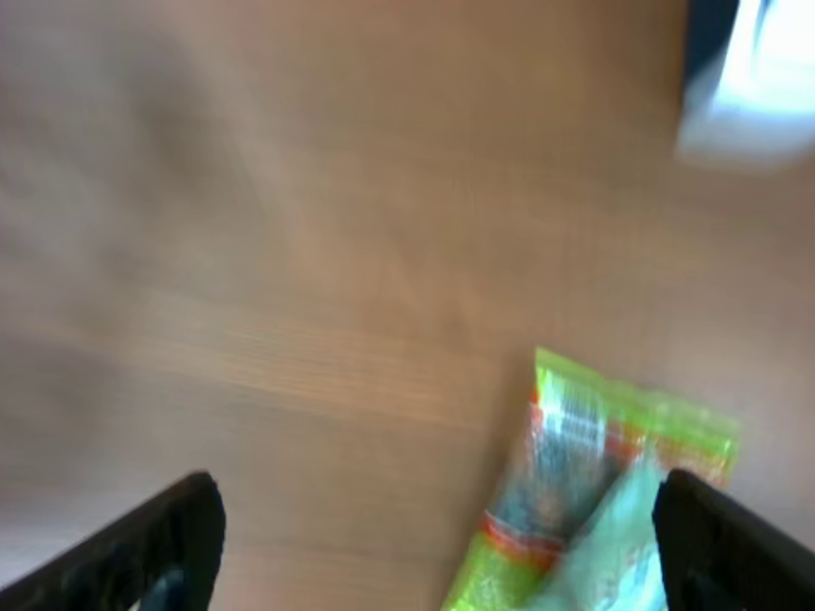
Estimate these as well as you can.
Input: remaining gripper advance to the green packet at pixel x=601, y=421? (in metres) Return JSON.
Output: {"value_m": 0.190}
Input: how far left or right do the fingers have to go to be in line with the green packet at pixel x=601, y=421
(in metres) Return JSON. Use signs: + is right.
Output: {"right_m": 0.094}
